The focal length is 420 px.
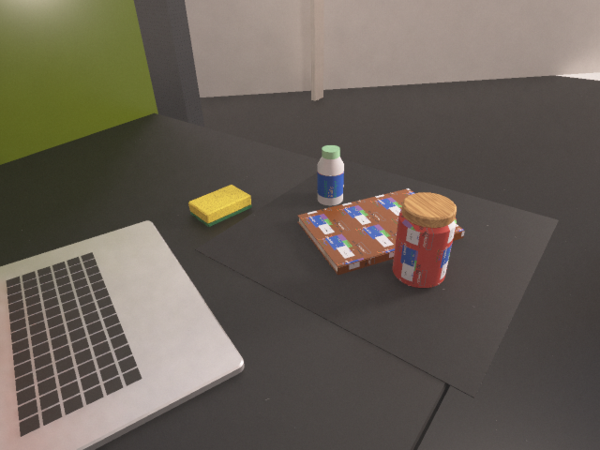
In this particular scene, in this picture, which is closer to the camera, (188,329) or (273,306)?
(188,329)

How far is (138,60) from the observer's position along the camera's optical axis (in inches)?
43.40

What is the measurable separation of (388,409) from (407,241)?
19.9cm

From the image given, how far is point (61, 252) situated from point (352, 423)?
484 millimetres

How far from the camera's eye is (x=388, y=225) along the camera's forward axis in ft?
2.144

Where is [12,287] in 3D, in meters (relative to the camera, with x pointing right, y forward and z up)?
(-0.382, 0.558, -0.083)

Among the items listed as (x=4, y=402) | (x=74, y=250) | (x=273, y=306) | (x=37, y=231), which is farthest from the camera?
(x=37, y=231)

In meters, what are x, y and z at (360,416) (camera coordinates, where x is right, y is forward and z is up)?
(0.058, 0.405, -0.185)

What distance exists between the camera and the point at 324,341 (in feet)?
1.586

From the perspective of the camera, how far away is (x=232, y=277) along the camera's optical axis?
22.98 inches

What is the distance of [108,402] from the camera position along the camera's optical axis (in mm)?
412

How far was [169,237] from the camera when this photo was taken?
66.8cm

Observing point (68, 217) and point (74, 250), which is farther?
point (68, 217)

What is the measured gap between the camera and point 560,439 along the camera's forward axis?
1.143 m

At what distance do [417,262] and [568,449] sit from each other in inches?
39.07

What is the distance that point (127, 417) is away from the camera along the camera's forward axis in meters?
0.398

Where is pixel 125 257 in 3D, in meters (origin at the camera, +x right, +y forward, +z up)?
(-0.254, 0.608, -0.047)

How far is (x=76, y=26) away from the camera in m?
0.957

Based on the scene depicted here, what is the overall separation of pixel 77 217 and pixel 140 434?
0.456 metres

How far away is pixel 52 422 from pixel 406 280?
1.375 feet

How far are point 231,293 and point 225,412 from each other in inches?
6.72

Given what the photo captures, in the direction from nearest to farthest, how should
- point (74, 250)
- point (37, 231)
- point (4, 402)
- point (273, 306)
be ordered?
point (4, 402) < point (273, 306) < point (74, 250) < point (37, 231)
